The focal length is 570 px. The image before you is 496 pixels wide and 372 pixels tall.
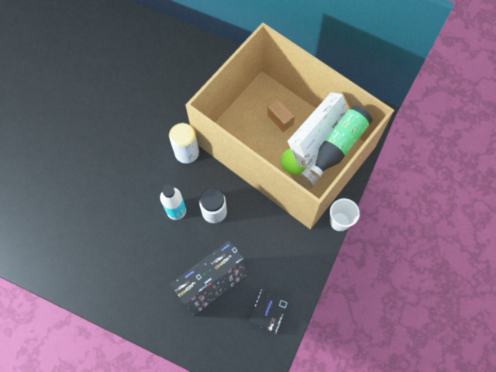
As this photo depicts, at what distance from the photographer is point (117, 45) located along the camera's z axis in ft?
5.505

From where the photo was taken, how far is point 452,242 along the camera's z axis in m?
2.221

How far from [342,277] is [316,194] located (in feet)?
2.505

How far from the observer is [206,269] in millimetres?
1245

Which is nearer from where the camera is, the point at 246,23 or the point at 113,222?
the point at 113,222

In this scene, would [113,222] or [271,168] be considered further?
[113,222]

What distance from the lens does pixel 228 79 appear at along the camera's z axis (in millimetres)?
1468

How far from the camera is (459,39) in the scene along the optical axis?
2537 millimetres

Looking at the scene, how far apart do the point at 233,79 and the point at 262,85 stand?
0.149m

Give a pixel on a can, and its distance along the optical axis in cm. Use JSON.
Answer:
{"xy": [184, 142], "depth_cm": 143.6}

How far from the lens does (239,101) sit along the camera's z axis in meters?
1.609

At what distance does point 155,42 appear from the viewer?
1.681m

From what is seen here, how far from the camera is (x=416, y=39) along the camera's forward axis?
4.794ft

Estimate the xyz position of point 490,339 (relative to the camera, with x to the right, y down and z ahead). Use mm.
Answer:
(897, 567, 2096)

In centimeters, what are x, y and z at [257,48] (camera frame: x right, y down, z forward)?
(2.6, -36.5, 150.4)

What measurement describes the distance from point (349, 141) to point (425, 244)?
103.5cm

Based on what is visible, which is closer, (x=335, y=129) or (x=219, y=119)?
(x=335, y=129)

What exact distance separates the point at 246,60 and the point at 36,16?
0.698 metres
